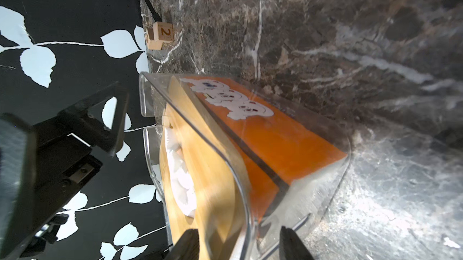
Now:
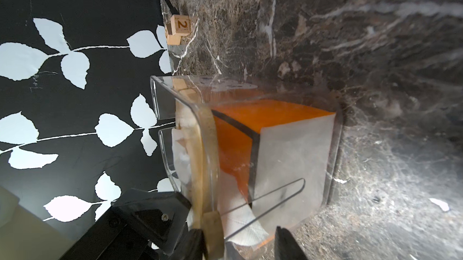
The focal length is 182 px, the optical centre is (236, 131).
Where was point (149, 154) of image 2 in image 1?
[121, 159]
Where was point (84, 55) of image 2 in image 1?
[49, 50]
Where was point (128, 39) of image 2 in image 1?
[102, 38]
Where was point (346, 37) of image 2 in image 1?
[320, 73]
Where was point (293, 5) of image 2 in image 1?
[277, 38]
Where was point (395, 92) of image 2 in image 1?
[357, 124]
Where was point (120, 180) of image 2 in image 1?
[87, 189]
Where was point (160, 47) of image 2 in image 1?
[138, 49]
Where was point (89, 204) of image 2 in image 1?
hidden
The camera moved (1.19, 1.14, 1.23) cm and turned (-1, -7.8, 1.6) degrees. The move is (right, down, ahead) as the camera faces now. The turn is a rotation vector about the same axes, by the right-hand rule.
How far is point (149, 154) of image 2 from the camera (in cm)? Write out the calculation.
Match in image 1: (121, 159)
Lens distortion: small
Corrected for the turn = (121, 159) rotated by (1, 7.8, -1.6) degrees = (154, 157)
Shift in x = 154 - 149 = 5 px, too small to triangulate
Depth ≈ 63.6 cm
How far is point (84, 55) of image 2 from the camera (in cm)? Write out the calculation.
Match in image 1: (49, 50)
Lens distortion: small, but non-square pixels can throw off triangulation
Depth ≈ 50.5 cm
